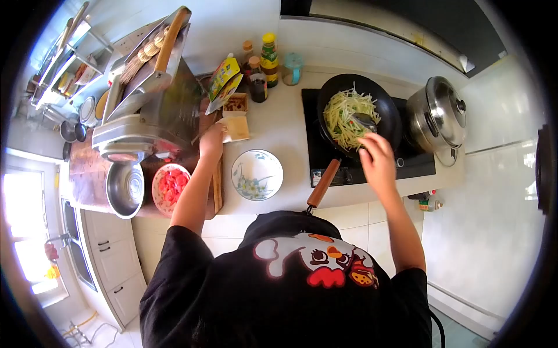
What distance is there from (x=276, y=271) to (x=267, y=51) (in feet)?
1.891

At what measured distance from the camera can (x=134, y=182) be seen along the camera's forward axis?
0.573 meters

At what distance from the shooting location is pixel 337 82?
581 mm

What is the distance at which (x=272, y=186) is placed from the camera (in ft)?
2.073

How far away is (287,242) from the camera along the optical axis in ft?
0.792

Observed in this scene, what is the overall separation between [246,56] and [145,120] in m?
0.389

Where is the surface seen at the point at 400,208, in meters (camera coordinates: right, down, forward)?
(0.261, 0.081, 0.307)

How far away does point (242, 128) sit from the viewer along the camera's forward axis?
605 mm

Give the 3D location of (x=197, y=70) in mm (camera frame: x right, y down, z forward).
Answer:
(-339, -419, 611)

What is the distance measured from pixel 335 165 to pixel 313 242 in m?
0.286

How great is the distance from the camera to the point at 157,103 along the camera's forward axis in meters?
0.335

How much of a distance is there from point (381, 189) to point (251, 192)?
1.419ft

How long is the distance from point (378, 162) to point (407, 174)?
2.115 ft

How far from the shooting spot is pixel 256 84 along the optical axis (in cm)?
55.5

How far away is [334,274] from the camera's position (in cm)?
19.9

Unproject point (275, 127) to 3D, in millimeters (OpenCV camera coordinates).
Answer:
(-7, -163, 674)

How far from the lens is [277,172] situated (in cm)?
62.1
